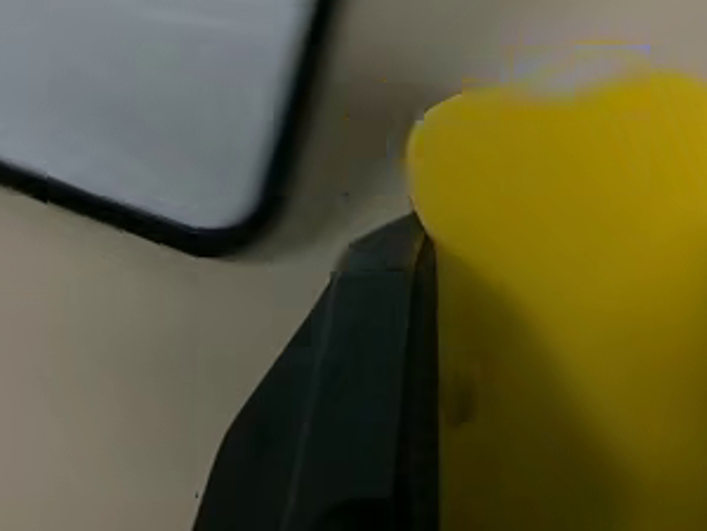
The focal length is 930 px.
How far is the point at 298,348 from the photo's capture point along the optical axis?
0.247ft

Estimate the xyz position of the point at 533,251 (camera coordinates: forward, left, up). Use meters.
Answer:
(0.087, -0.017, 0.001)

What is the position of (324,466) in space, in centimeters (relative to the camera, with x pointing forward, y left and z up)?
(6.5, 0.2, -1.3)

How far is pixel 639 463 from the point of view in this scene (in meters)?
0.080

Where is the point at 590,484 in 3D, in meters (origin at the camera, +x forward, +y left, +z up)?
(0.081, -0.021, -0.019)

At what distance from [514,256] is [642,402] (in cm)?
1.8

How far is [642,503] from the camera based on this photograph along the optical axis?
79mm

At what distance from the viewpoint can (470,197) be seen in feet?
0.294

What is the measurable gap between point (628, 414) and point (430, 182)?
29mm

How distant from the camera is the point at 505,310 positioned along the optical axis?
8.6 cm

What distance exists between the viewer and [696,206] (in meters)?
0.086

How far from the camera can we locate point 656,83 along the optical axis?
0.297 feet

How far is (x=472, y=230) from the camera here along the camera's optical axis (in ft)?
0.291

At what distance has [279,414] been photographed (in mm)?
69
